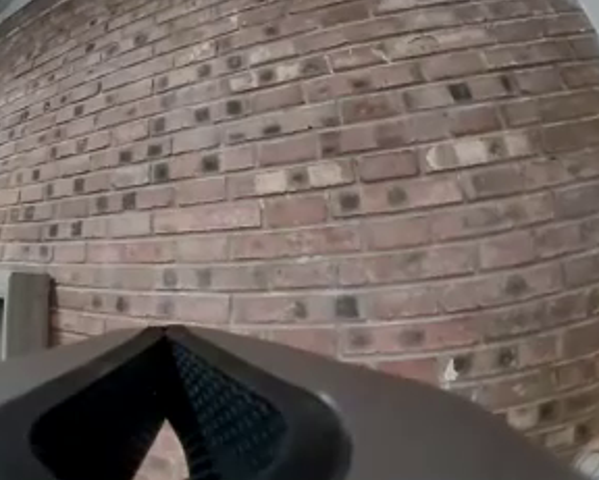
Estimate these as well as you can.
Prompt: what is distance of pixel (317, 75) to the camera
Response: ~615 mm

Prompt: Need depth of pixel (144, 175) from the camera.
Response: ~628 mm

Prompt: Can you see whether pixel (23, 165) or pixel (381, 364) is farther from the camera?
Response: pixel (23, 165)

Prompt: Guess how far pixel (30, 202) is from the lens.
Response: ~653 mm

